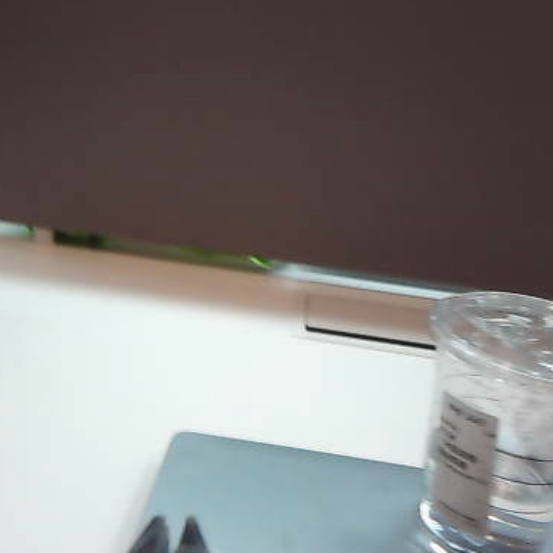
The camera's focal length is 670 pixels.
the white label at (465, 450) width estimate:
3.1cm
